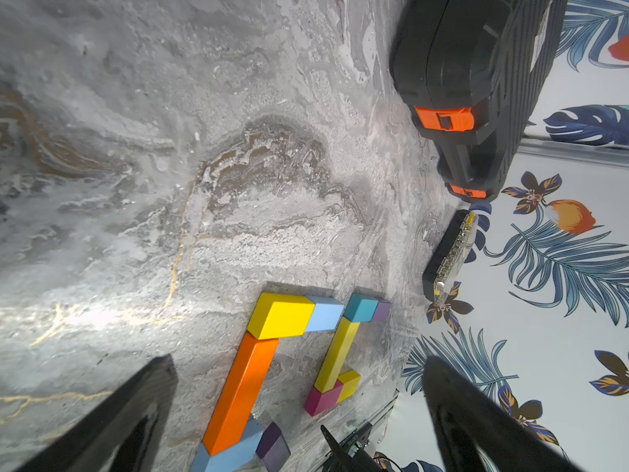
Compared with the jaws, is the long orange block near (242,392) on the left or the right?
Left for the long orange block near (242,392).
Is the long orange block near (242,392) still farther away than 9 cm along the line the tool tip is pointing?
no
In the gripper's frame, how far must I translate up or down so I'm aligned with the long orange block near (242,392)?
You'd move 11.4 cm down.
